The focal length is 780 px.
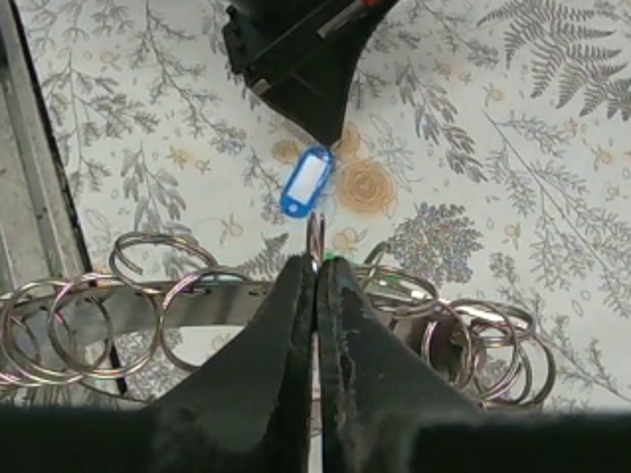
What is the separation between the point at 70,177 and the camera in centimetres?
49.7

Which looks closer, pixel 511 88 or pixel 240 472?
pixel 240 472

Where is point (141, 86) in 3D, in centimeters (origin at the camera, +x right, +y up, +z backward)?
(-12.0, 10.4, -52.9)

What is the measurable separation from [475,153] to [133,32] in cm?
25.7

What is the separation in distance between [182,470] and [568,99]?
56.9cm

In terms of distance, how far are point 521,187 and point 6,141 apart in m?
0.343

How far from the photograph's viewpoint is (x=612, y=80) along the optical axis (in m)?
0.571

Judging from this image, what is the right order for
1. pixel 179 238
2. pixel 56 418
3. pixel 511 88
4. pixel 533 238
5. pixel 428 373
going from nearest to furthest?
pixel 56 418, pixel 428 373, pixel 179 238, pixel 533 238, pixel 511 88

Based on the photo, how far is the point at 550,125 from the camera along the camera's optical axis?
548 millimetres

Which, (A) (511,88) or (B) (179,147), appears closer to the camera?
(B) (179,147)

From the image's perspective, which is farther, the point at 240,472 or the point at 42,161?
the point at 42,161

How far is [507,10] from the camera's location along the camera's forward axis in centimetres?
58.8

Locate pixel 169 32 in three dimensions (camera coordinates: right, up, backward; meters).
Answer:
(-0.105, 0.147, -0.549)

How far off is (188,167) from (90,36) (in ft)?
0.420

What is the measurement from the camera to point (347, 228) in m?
0.502

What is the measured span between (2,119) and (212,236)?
163 mm

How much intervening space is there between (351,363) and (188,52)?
0.484 metres

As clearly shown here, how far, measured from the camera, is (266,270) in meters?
0.486

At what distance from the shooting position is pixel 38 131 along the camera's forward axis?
0.509 metres

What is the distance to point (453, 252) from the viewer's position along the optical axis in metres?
0.502

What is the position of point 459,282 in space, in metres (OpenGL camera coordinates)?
(0.091, -0.028, -0.494)

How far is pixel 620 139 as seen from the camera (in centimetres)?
54.9

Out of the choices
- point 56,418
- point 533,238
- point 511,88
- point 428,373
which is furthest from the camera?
point 511,88
